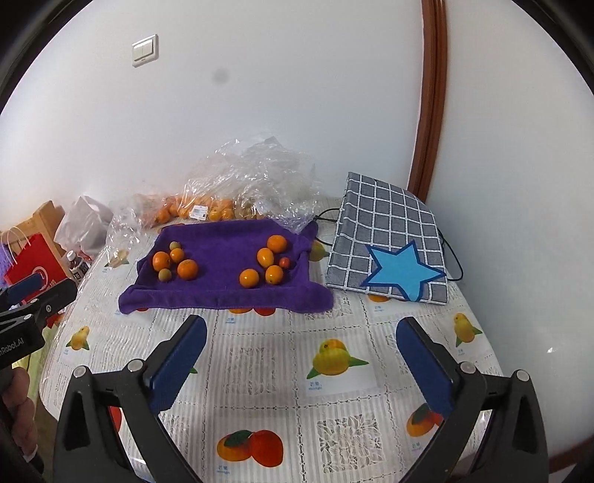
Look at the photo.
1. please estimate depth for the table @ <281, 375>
28.0 cm.
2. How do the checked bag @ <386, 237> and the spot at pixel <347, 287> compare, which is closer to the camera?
The spot at pixel <347, 287>.
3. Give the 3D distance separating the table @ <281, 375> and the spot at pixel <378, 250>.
30.0 cm.
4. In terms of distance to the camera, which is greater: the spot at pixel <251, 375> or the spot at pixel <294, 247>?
The spot at pixel <294, 247>.
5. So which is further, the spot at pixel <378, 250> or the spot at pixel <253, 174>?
The spot at pixel <253, 174>.
